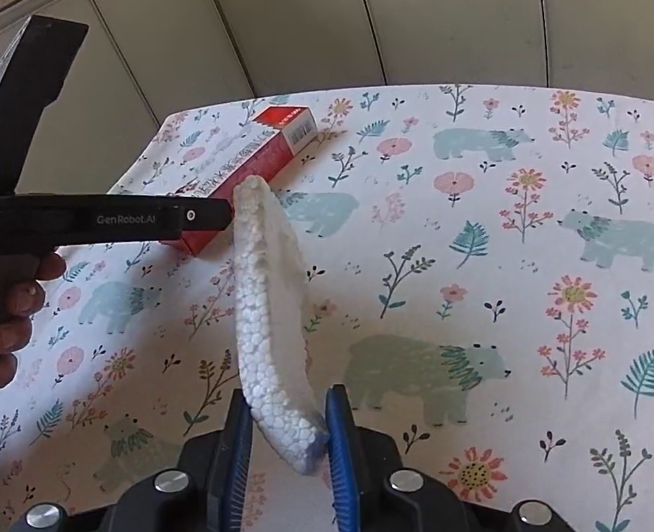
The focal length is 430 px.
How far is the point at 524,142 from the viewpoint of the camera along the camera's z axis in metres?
0.248

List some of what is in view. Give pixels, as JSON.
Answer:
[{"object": "box", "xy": [249, 166]}]

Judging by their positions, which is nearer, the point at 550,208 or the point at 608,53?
the point at 550,208

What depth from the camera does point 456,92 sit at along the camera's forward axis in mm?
290

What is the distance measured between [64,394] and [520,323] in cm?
23.6

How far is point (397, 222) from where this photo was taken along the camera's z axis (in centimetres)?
22.8

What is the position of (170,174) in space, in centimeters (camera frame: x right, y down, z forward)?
(-13.2, -8.0, 34.4)

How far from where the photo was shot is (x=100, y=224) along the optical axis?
156 millimetres

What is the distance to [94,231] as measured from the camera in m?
0.155

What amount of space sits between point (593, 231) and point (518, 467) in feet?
0.418

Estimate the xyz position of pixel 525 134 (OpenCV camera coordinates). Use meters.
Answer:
(0.132, -0.087, 0.252)

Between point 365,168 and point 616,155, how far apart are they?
166 mm

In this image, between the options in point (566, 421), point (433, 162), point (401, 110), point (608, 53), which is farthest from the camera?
point (608, 53)

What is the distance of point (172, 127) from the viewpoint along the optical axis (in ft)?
1.309

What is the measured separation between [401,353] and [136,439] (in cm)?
12.5

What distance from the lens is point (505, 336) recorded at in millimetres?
166

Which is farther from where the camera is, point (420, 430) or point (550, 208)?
point (550, 208)

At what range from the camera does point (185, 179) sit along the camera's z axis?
1.079 feet
